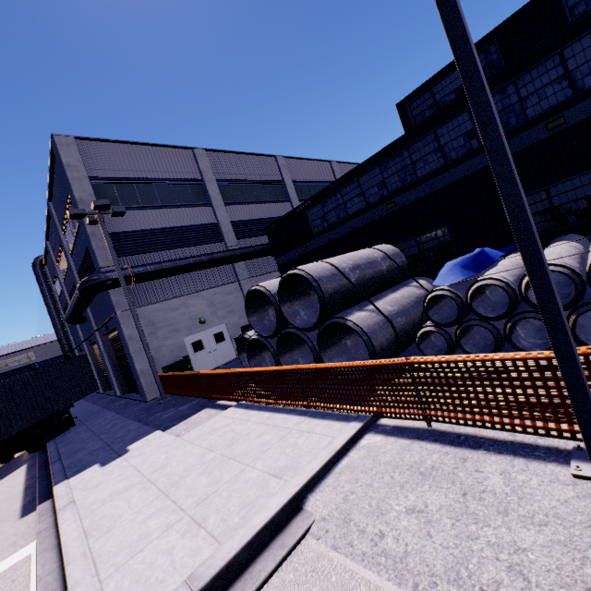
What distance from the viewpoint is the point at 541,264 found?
10.5ft

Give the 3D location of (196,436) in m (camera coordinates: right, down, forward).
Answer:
(-2.74, 3.89, 8.16)

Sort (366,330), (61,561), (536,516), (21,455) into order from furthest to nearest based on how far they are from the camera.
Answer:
(21,455) > (366,330) > (61,561) > (536,516)

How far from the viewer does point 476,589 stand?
105 inches

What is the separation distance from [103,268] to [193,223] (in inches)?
250

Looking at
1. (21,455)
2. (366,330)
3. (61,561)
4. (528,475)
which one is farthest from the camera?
(21,455)

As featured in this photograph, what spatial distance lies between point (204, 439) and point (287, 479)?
3.76 meters

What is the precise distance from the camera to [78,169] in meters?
16.1

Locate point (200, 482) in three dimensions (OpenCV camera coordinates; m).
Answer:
(-1.82, 3.60, 5.70)

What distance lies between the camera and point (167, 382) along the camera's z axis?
15.2 metres

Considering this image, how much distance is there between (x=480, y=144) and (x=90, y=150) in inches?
774

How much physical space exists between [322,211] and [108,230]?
1209 cm

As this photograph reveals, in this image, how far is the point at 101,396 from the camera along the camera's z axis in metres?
25.3

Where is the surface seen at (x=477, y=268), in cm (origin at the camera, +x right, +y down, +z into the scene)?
(493, -74, 798)

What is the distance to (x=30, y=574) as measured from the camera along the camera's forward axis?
514cm

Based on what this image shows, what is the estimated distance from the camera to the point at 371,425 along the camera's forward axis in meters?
5.89

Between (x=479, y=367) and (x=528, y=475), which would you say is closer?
(x=528, y=475)

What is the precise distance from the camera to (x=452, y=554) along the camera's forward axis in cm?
298

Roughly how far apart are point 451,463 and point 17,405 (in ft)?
56.8

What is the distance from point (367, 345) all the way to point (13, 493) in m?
12.2

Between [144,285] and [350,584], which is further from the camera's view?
[144,285]

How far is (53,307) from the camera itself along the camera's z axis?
3222 centimetres

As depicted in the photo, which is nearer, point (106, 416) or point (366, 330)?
point (366, 330)
